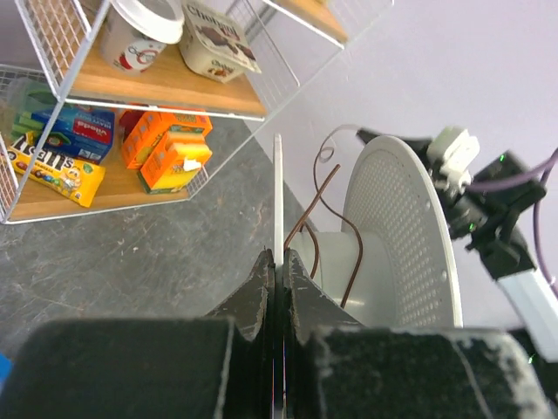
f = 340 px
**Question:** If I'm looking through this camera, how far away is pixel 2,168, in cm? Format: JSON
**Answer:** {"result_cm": 44.6}

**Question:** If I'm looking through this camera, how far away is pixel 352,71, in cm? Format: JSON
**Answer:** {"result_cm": 82.9}

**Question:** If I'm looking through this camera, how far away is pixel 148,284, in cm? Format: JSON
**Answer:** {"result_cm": 53.6}

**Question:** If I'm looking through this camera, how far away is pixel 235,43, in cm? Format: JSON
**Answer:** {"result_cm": 48.1}

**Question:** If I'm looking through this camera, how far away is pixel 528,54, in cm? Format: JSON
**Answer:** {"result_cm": 67.0}

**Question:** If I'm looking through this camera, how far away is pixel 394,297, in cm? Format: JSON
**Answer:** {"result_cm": 17.0}

